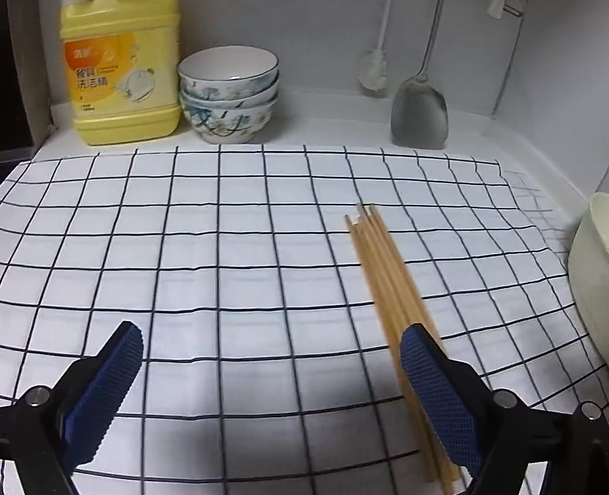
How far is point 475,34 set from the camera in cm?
43.1

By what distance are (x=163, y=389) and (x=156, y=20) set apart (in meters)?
0.34

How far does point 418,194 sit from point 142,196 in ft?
0.94

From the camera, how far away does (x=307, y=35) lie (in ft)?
1.30

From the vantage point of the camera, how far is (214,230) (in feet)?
0.93

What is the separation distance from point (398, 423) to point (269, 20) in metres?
0.45

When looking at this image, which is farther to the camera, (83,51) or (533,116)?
(533,116)

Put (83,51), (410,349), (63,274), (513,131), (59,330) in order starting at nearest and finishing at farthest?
(410,349), (59,330), (63,274), (83,51), (513,131)

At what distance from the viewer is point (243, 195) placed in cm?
32.0

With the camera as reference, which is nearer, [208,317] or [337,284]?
[208,317]

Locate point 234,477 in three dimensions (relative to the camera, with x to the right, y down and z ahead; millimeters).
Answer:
(-34, 124, 153)

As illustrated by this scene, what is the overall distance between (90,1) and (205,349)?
35.7cm

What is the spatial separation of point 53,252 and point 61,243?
1.2 cm

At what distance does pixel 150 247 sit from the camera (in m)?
0.26

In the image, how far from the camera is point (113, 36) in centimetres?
26.7

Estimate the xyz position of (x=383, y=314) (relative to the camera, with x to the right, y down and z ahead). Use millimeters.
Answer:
(58, 49, 246)

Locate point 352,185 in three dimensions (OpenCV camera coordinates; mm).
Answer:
(50, -64, 354)

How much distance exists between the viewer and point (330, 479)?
16.1 cm

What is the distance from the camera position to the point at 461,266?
0.30 meters

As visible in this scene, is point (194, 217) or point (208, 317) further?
point (194, 217)

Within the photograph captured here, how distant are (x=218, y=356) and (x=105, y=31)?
0.33m

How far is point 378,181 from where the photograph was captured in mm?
365

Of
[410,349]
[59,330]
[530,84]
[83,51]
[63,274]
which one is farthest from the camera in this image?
[530,84]
